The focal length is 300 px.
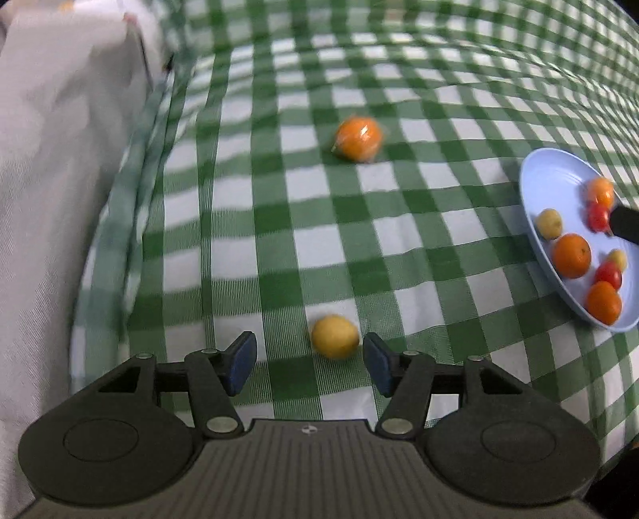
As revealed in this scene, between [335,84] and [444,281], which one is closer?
[444,281]

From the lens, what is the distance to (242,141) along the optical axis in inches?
10.28

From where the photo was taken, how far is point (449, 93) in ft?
0.949

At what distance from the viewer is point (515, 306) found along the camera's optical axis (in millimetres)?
185

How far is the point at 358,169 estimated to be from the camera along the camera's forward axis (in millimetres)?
246

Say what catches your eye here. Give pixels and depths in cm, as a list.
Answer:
- yellow fruit (334, 336): 16.7 cm
- orange fruit (358, 139): 22.9 cm
- green-checked table (419, 120): 27.3 cm

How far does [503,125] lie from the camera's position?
0.880 ft

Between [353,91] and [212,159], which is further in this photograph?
[353,91]

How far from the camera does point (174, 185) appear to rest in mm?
240

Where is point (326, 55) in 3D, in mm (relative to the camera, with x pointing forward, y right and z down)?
(333, 21, -289)

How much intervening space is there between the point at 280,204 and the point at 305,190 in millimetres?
23

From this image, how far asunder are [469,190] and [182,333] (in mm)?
264

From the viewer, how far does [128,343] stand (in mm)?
180

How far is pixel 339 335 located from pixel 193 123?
25.8 centimetres

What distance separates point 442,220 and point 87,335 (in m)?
0.277

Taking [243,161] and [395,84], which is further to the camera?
[395,84]

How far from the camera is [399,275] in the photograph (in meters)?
0.204

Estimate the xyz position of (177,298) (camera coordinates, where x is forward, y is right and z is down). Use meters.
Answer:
(0.197, -0.096, 0.023)
